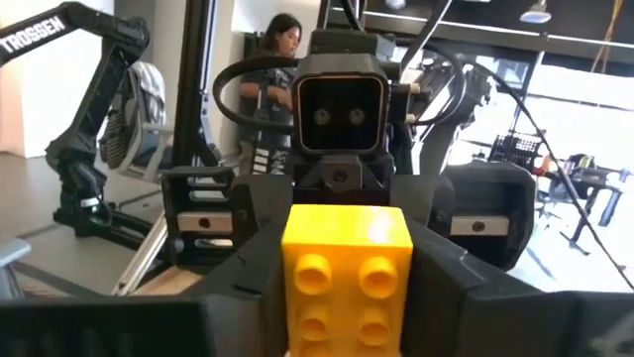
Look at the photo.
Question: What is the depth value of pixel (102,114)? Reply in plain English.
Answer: Roughly 62.6 cm from the viewpoint.

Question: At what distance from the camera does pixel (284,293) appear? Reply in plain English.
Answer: That's 8.1 cm.

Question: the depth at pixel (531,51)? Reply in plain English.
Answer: 355.0 cm.

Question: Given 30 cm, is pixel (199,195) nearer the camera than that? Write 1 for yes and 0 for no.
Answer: 1

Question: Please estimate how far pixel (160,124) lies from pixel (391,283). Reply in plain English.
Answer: 245.3 cm or so.

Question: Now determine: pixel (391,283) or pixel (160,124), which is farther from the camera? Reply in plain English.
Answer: Pixel (160,124) is further away.

